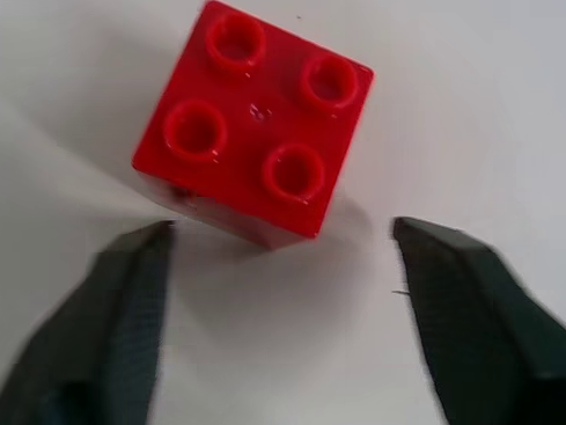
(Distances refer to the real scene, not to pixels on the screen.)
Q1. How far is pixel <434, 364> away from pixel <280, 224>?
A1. Estimated: 37 mm.

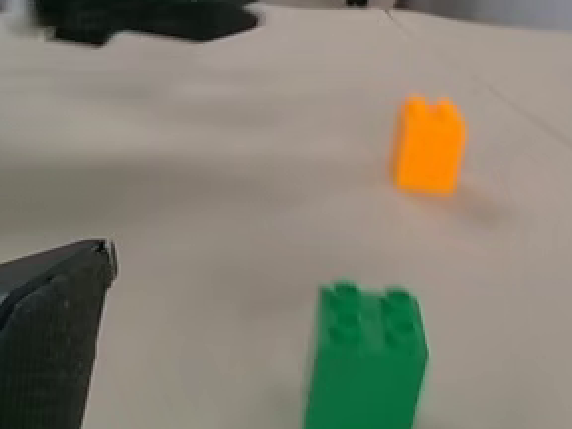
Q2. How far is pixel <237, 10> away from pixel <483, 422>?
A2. Estimated: 224 mm.

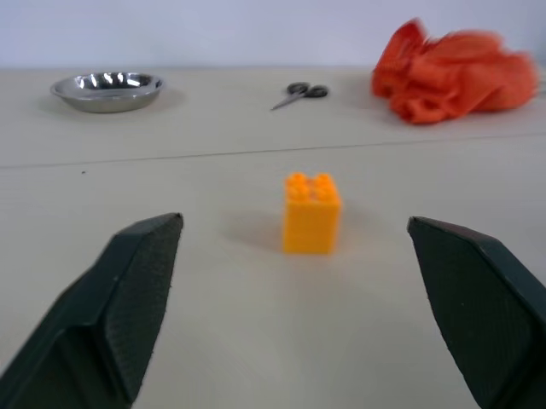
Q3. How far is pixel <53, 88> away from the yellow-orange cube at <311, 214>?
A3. Estimated: 455 mm.

